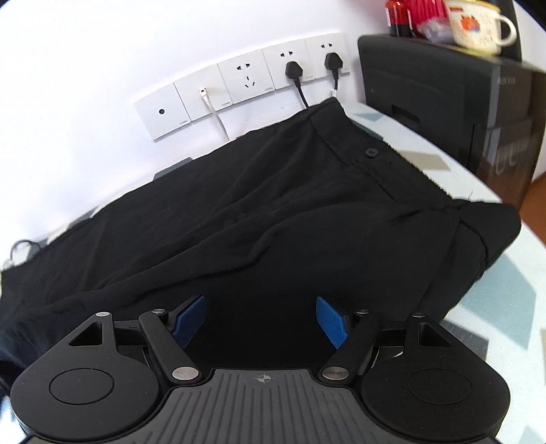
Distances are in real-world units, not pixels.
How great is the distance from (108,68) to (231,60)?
22.6 cm

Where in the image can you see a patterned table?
(494, 301)

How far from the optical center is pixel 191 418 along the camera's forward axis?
0.131ft

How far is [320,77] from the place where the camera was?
0.41m

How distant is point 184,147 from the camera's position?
459 mm

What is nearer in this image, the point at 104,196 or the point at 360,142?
the point at 360,142

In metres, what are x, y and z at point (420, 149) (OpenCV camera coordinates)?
(0.216, -0.117, 0.284)

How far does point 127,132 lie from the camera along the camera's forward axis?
1.345ft

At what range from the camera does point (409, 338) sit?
67 millimetres

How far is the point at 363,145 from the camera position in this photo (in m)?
0.29

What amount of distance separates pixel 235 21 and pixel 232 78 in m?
0.11

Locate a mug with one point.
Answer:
[478, 25]

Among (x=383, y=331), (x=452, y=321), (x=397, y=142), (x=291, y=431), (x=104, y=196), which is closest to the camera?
(x=291, y=431)

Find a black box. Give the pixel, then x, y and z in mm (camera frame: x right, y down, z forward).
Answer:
[450, 99], at (244, -176, 226)

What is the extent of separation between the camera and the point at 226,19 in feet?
1.04

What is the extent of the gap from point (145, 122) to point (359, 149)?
14.73 inches

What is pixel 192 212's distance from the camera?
12.41 inches

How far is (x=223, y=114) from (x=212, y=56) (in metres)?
0.12

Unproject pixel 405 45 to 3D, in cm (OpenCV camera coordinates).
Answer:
(21.3, -28.1, 25.0)

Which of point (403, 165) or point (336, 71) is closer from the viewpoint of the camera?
point (403, 165)
